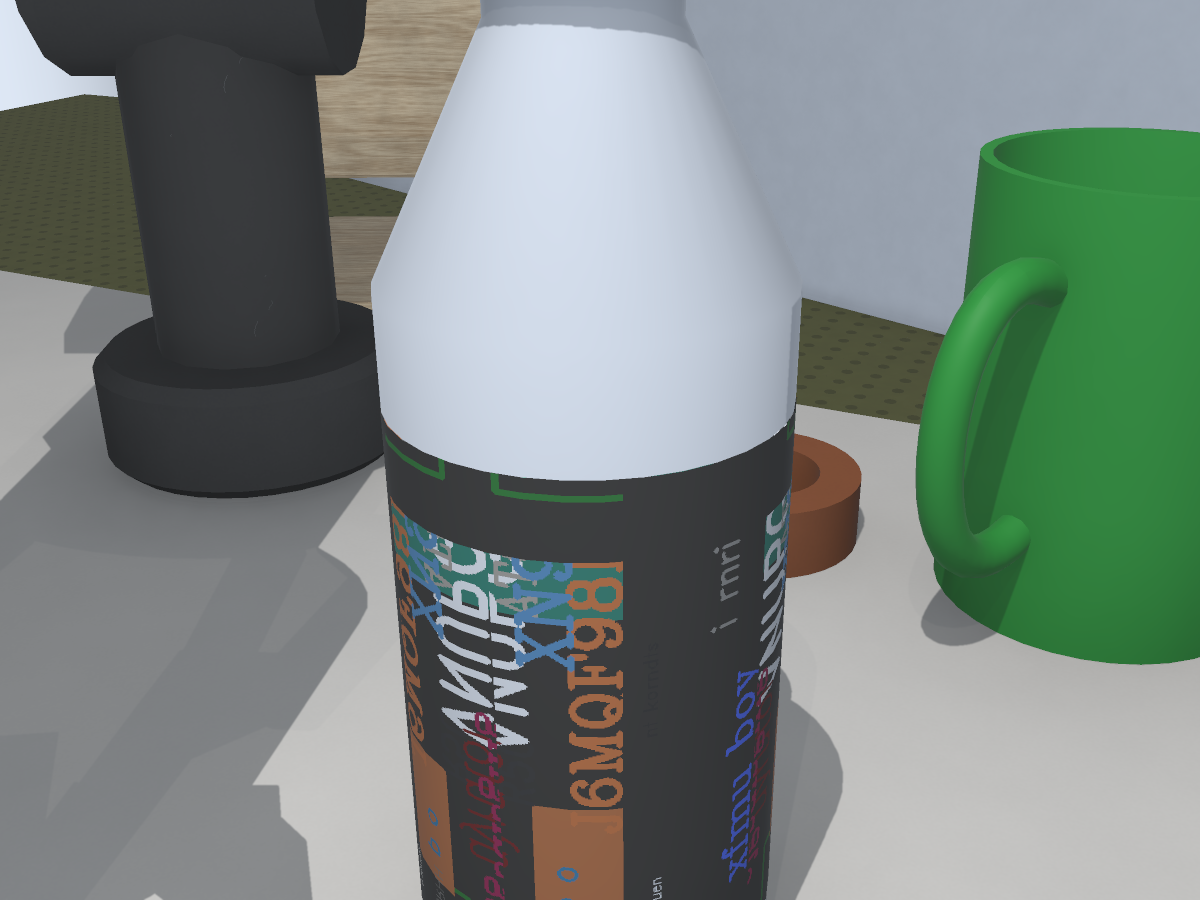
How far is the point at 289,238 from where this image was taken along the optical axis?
1.240 ft

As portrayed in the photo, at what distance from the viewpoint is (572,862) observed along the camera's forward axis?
0.184 metres

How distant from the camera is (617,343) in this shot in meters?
0.152

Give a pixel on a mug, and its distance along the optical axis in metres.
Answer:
(1074,399), 0.282 metres

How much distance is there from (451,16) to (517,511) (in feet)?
5.696

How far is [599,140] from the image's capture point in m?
0.153

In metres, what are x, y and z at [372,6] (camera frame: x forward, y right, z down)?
(1.773, -0.312, -0.608)

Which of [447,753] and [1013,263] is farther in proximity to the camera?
[1013,263]

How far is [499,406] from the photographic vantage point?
0.515ft

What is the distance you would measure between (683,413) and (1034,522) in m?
0.168

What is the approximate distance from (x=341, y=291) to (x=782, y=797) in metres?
1.389

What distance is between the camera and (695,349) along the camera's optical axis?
0.510ft

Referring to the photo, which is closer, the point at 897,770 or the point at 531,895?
the point at 531,895

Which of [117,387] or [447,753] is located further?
[117,387]

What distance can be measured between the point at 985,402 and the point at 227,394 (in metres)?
0.208

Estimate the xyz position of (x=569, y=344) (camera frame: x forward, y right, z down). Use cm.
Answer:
(15.2, -0.4, -1.2)

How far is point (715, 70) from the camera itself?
3009mm

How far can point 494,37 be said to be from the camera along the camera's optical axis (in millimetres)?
158
